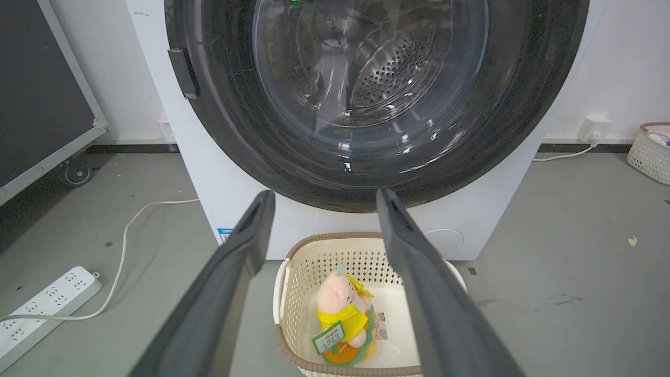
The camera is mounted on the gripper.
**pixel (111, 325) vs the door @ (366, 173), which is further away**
Pixel (111, 325)

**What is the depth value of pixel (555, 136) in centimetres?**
99.4cm

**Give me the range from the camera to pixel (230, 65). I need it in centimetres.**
33.8cm

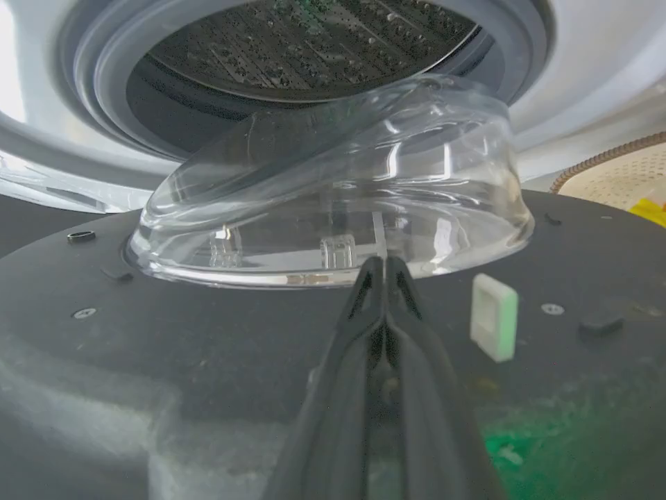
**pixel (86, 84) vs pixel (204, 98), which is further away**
Pixel (204, 98)

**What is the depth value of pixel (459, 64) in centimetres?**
32.0cm

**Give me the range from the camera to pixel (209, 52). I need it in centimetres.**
37.9cm

